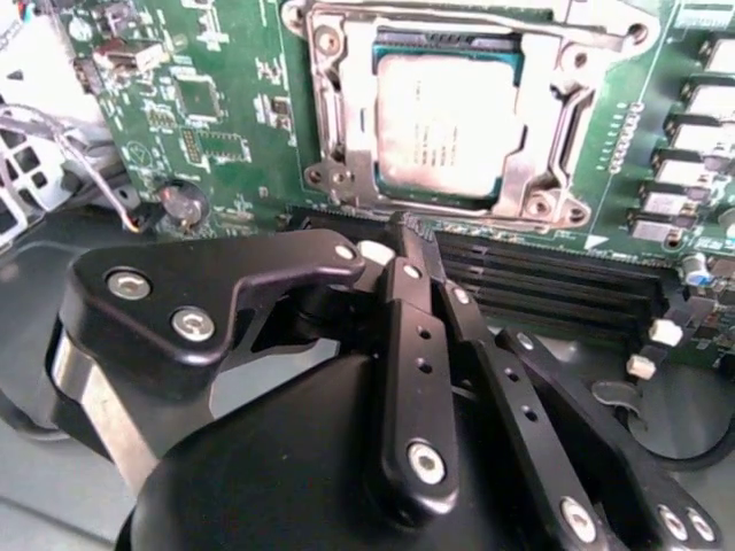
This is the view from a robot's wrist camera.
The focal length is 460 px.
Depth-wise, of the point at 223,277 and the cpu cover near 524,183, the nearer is the point at 223,277.
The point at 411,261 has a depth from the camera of 12.8 cm.
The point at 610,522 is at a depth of 8.4 cm.
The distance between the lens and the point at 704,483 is 15.1 cm.
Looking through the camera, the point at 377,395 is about 7.7 cm away.
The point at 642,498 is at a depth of 8.1 cm.
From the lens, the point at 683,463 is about 15.3 cm away.
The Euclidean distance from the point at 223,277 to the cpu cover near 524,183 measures 10.1 cm.
